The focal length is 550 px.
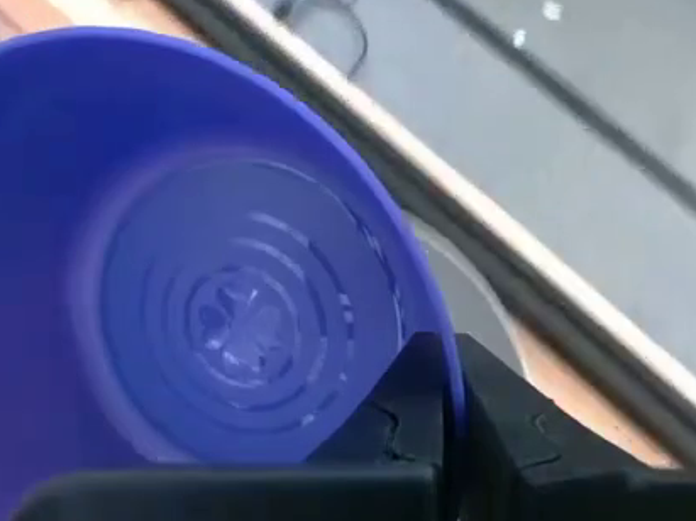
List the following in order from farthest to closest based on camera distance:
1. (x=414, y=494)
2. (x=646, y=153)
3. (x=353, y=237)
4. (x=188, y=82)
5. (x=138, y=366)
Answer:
1. (x=646, y=153)
2. (x=138, y=366)
3. (x=353, y=237)
4. (x=188, y=82)
5. (x=414, y=494)

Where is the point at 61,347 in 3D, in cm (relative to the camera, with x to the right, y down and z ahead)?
(-7.4, 2.3, 14.9)

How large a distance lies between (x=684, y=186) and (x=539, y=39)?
0.515 metres

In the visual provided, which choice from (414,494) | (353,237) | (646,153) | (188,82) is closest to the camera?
(414,494)

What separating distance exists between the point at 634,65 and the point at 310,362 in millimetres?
1522

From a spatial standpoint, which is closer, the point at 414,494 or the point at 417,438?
the point at 414,494

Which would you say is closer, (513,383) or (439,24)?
(513,383)

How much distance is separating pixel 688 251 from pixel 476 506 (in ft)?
4.272

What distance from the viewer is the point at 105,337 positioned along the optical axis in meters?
0.152

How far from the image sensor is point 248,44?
0.907 ft

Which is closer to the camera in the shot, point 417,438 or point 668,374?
point 417,438

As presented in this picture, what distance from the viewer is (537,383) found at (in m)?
0.233

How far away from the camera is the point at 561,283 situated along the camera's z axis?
0.243 m

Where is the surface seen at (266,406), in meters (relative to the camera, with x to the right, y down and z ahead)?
(-0.021, 0.039, 0.148)

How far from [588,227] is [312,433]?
1130mm

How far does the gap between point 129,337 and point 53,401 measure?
0.024m

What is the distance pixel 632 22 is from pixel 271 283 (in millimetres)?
1629

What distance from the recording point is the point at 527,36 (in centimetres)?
136.0

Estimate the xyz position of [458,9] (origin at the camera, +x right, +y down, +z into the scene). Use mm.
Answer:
(281, -639, 1371)

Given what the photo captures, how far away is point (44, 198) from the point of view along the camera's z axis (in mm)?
134

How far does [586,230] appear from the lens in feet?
3.725

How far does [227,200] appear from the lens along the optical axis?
13.6 centimetres

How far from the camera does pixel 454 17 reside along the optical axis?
1.358 meters
